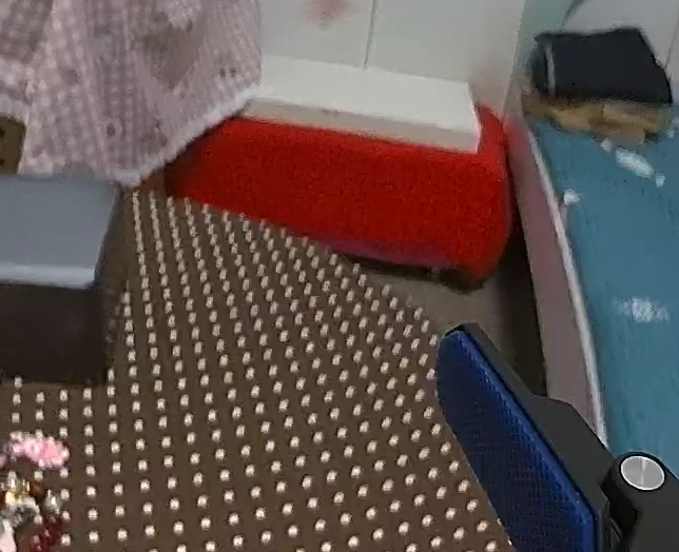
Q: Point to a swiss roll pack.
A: Not found
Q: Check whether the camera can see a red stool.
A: Yes
